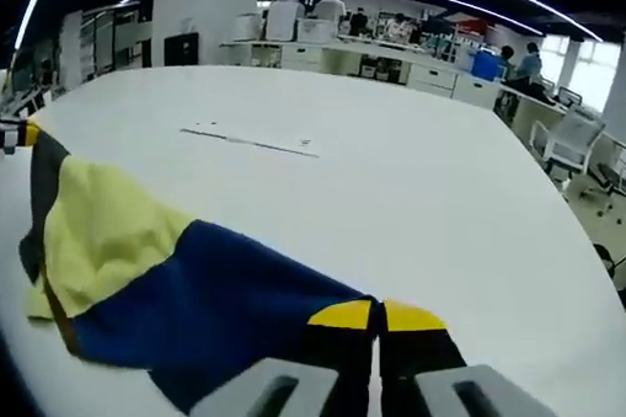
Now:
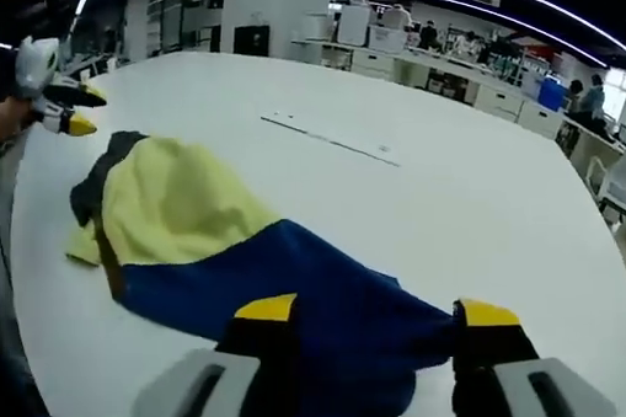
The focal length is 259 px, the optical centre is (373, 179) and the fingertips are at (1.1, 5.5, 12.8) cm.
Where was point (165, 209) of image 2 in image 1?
[88, 241]
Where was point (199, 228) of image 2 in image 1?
[122, 257]
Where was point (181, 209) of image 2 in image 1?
[100, 238]
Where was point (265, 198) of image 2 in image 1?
[178, 211]
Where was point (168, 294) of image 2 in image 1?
[108, 333]
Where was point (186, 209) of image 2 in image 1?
[107, 240]
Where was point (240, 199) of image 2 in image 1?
[152, 218]
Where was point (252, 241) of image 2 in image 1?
[171, 262]
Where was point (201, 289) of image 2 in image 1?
[132, 321]
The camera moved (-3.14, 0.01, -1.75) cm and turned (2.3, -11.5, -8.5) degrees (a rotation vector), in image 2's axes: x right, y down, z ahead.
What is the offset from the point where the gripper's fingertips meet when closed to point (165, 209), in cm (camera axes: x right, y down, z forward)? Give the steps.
Match in image 1: (88, 241)
Lens distortion: too large to triangulate
Depth by eye ≈ 20.1 cm
Right of the camera ≈ -21.2 cm
Down from the camera ≈ 3.1 cm
From the fingertips = (right, down, depth) - fingertips = (-21.2, 3.1, 20.1) - (1.1, 5.5, 12.8) = (-22.3, -2.4, 7.3) cm
Between the fingers? no
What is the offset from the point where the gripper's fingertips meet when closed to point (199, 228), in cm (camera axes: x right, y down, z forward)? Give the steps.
Match in image 1: (122, 257)
Lens distortion: too large to triangulate
Depth by eye ≈ 20.3 cm
Right of the camera ≈ -16.4 cm
Down from the camera ≈ 4.6 cm
From the fingertips = (right, down, depth) - fingertips = (-16.4, 4.6, 20.3) - (1.1, 5.5, 12.8) = (-17.5, -0.9, 7.5) cm
Between the fingers? no
